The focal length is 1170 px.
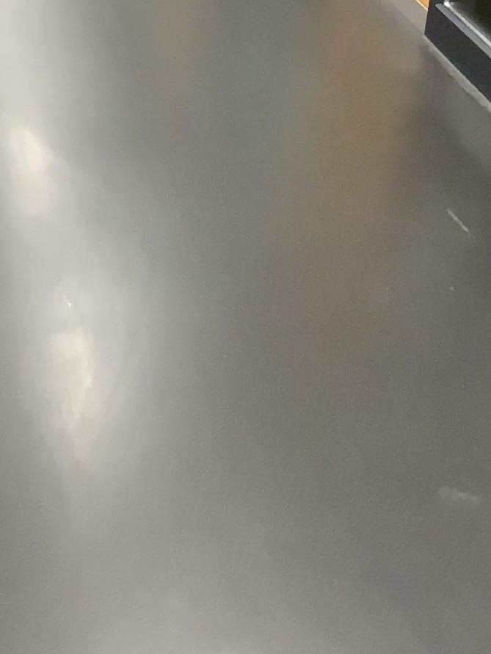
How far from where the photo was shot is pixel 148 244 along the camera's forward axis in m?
2.69

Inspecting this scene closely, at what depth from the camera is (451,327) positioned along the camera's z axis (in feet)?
8.15

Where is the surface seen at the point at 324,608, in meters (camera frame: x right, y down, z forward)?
(0.12, 0.44, 1.81)

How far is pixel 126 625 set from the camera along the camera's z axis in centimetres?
176

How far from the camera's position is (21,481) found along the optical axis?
2.01 metres

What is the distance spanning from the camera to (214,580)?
185 cm

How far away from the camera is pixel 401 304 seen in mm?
2545

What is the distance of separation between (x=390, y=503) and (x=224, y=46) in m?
2.10

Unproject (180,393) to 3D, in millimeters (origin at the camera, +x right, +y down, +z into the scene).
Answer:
(-123, 128, 2243)

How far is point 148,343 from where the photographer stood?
2.37 meters

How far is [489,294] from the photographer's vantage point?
2.60m

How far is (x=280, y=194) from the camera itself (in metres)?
2.92

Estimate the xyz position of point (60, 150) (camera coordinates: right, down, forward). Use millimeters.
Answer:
(-483, -458, 3050)
